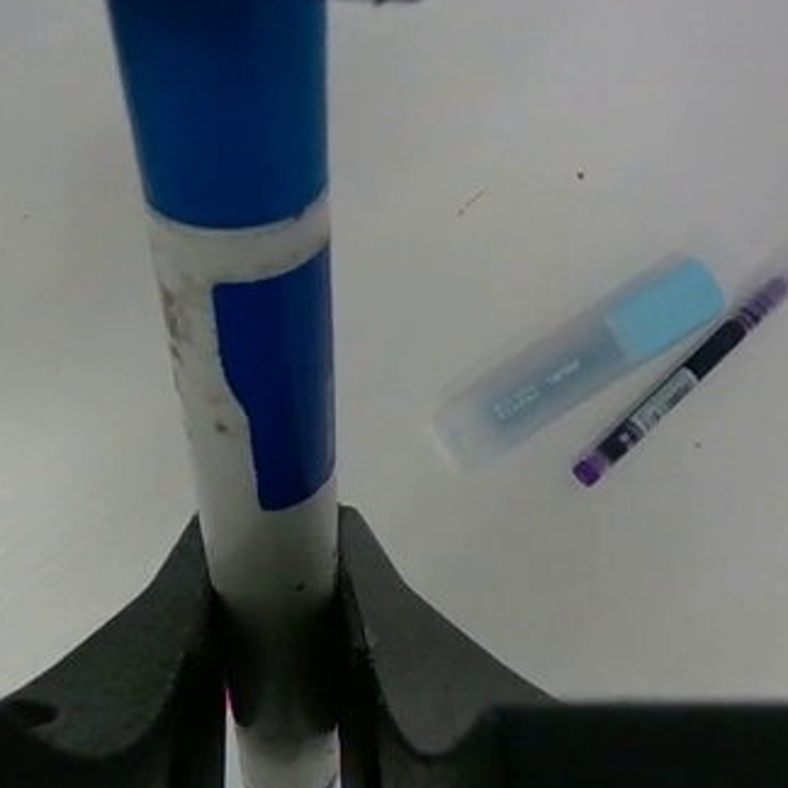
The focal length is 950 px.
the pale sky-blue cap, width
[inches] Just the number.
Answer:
0.9
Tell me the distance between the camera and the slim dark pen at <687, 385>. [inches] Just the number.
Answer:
14.1
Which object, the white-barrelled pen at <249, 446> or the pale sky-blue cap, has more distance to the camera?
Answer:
pale sky-blue cap
